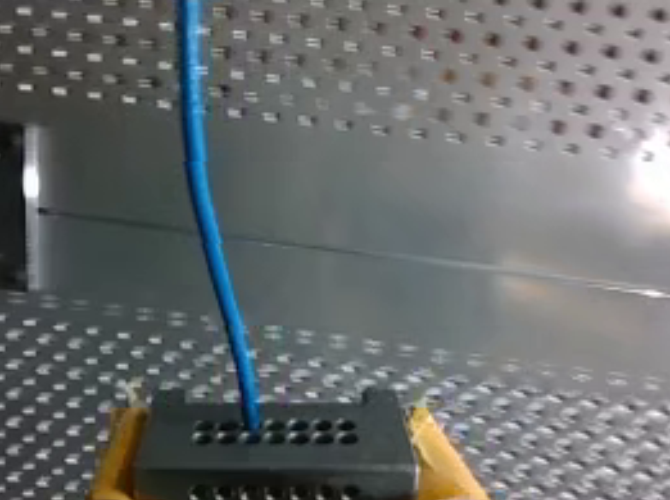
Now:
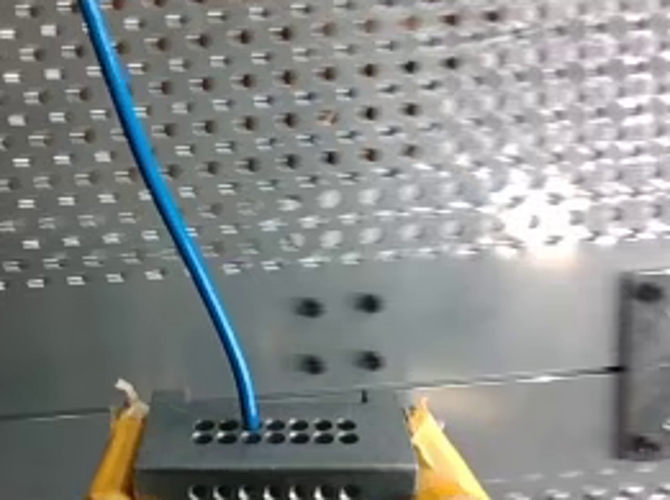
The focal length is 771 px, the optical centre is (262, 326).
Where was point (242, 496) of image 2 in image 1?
moved
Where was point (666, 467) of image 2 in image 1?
out of view
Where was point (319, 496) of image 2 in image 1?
moved
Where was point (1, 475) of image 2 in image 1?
[441, 316]
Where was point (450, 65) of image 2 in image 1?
out of view
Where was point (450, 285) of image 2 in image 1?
out of view
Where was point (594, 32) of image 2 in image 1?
out of view
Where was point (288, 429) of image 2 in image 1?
on the gripper
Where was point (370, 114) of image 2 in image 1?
out of view
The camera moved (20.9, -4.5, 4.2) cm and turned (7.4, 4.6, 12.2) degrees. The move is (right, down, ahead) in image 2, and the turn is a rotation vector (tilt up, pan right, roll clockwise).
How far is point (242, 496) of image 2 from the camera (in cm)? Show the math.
In image 1: it moved, so can't triangulate
Depth ~ 10.8 cm
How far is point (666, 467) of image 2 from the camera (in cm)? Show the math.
In image 1: out of view, so can't triangulate
Depth ~ 41.3 cm
